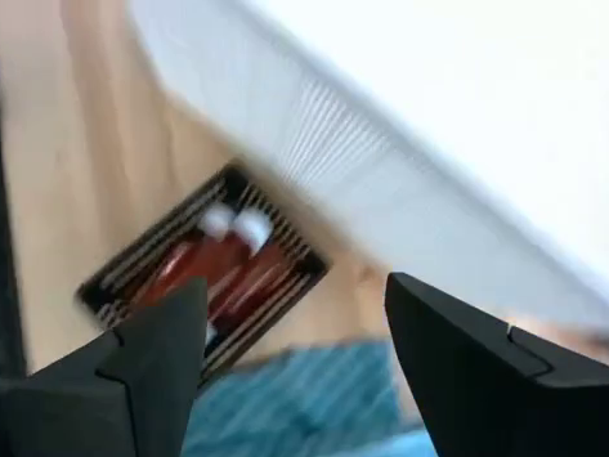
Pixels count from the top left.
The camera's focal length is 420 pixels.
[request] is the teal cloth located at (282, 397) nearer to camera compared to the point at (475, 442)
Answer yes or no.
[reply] no
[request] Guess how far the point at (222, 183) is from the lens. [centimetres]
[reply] Around 33.0 centimetres.
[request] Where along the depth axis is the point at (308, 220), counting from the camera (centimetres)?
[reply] 37.5 centimetres.
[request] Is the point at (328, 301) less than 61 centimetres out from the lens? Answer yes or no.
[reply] yes
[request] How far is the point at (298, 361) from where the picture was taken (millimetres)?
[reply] Close to 354 millimetres.
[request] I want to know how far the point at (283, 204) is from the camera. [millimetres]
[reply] Roughly 361 millimetres from the viewpoint.
